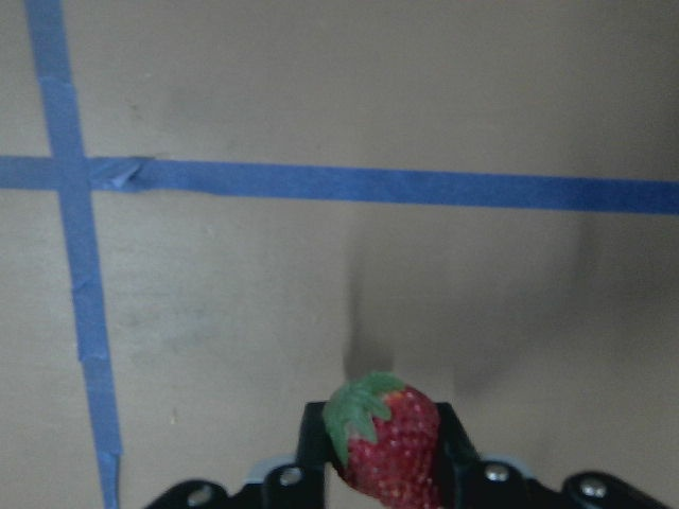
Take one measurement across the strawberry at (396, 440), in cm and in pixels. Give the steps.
Actual size ~ 2.8 cm
Edges: (331, 441), (437, 440)
Size in the image = sqrt((437 - 331)**2 + (441 - 440)**2) = 106 px
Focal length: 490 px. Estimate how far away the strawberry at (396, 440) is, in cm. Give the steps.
Depth = focal length * actual size / size in the image = 490 * 2.8 / 106 = 12.9 cm
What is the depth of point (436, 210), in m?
0.149
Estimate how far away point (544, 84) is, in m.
0.137
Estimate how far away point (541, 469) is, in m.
0.178
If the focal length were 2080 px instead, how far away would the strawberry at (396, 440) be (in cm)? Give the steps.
Depth = focal length * actual size / size in the image = 2080 * 2.8 / 106 = 54.9 cm
